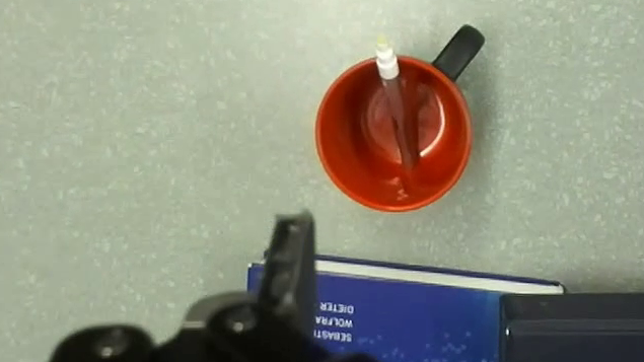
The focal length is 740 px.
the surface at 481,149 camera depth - 19 inches
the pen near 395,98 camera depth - 17 inches
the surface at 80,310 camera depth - 23 inches
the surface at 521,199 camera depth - 19 inches
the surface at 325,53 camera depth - 20 inches
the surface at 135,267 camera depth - 22 inches
